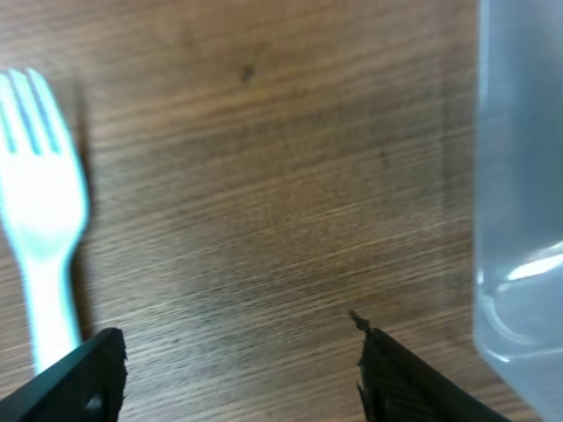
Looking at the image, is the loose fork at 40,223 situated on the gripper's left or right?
left

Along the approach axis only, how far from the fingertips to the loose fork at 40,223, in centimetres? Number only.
3.9

